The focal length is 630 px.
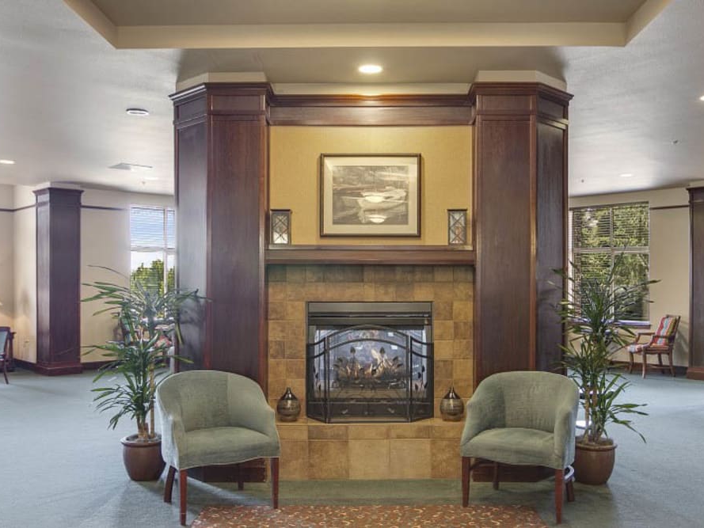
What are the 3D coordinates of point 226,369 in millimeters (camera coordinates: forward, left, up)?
(4335, 864, -723)

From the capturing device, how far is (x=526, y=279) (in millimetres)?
4298

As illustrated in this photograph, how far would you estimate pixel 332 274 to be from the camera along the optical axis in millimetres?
4600

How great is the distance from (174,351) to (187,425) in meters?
0.73

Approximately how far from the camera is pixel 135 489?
4.17 meters

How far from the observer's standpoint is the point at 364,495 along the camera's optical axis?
4.03 m

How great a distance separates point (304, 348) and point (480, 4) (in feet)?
8.36

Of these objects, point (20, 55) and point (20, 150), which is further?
point (20, 150)

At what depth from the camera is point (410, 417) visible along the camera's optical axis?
4400 millimetres

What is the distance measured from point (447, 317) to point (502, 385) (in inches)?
27.5

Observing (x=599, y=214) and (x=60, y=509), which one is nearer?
(x=60, y=509)

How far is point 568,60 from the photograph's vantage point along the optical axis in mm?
4006

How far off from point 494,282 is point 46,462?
360cm

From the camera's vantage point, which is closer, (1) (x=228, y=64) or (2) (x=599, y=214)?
(1) (x=228, y=64)

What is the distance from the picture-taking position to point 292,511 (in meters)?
3.74

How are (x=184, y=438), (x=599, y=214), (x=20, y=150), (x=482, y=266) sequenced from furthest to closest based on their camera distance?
(x=599, y=214) → (x=20, y=150) → (x=482, y=266) → (x=184, y=438)

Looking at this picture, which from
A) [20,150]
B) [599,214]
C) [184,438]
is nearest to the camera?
[184,438]

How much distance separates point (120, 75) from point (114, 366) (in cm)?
205

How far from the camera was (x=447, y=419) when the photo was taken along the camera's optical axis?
14.3ft

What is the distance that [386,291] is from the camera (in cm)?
460

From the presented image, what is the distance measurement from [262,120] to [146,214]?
21.8 ft

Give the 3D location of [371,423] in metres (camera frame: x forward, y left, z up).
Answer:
(4.37, -0.14, -1.11)

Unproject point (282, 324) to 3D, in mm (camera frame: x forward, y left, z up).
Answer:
(4552, 503, -435)
